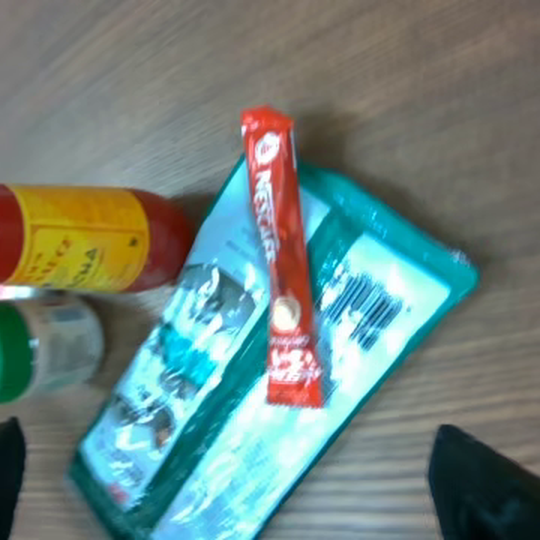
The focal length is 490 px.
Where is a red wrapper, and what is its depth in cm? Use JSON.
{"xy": [266, 125], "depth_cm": 24.0}
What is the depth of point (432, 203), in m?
0.228
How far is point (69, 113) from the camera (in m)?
0.372
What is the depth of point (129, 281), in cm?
26.5
